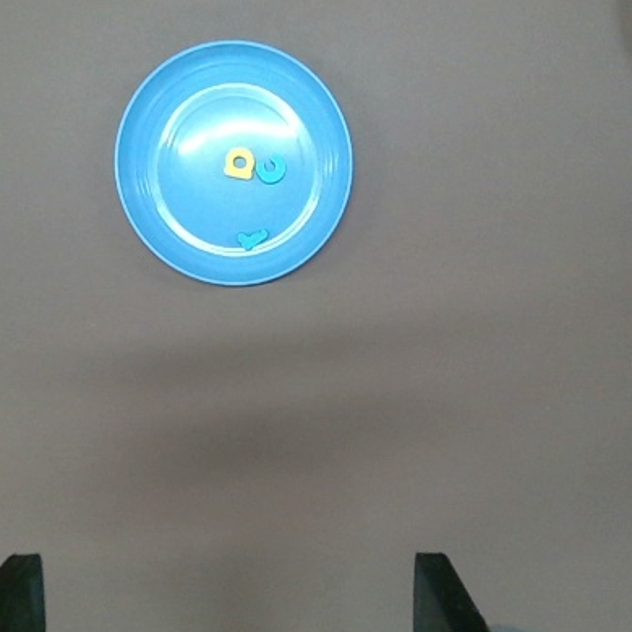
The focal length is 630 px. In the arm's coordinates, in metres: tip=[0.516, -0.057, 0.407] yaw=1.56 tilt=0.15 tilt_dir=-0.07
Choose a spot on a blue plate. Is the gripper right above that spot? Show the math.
Blue plate: pixel (235, 145)
Spot straight below the gripper: (262, 290)
Gap right in the image ~ -0.020 m
Gap up in the image ~ 0.127 m
Image right, in the arm's axes = (cos(yaw), sin(yaw)) = (cos(1.56), sin(1.56)) = (0.011, 1.000)
Image up, in the arm's axes = (-sin(yaw), cos(yaw)) = (-1.000, 0.011)
Move = gap right * image right + gap up * image up = -0.020 * (0.011, 1.000) + 0.127 * (-1.000, 0.011) = (-0.127, -0.019) m
Target = tip + move = (0.516, -0.057) + (-0.127, -0.019) = (0.389, -0.076) m
Distance to move = sqrt((-0.127)**2 + (-0.019)**2) = 0.128 m
Lined up (within 0.02 m)? 0.128 >= 0.02, so no
